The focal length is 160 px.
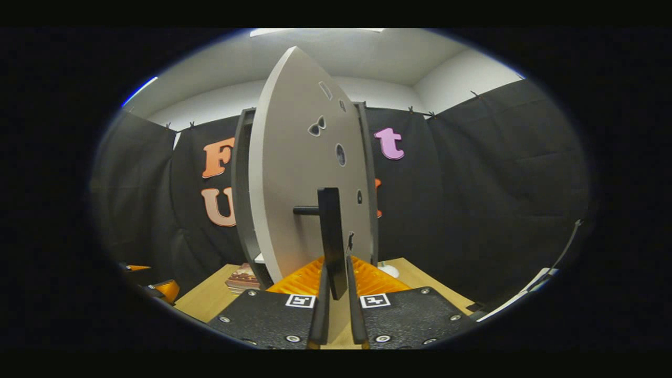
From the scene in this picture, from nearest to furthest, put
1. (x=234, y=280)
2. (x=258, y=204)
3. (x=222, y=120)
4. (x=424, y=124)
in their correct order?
(x=258, y=204) → (x=234, y=280) → (x=222, y=120) → (x=424, y=124)

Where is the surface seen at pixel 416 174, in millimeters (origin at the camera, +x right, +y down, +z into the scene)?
(558, -218, 989)

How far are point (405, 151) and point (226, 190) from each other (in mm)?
1204

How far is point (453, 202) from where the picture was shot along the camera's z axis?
3.105ft

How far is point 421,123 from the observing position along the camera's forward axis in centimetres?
98.2

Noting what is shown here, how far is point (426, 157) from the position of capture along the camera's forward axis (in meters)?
0.993

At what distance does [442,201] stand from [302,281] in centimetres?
125.2

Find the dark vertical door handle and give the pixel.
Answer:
[331,239]

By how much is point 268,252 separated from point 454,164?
1.279 m

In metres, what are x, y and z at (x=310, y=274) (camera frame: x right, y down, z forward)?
(-0.021, 0.064, 0.110)

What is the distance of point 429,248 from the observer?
3.370 feet

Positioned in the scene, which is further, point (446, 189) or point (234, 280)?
point (446, 189)

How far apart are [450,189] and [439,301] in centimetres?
123.3

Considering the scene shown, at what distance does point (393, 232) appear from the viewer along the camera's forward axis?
3.279ft

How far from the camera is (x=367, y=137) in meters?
0.434

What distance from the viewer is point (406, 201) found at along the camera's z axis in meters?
0.992

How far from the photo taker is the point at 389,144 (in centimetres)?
96.5

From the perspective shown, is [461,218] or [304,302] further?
[461,218]
